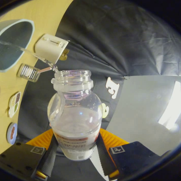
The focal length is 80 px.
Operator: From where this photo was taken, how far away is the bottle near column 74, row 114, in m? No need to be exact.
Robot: 0.08 meters.
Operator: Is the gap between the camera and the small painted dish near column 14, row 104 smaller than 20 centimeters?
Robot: No.
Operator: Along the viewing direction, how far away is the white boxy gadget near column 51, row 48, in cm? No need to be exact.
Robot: 33 centimeters.
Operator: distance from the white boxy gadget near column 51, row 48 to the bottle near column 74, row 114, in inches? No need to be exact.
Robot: 16 inches.
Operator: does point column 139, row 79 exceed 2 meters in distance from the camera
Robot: No.
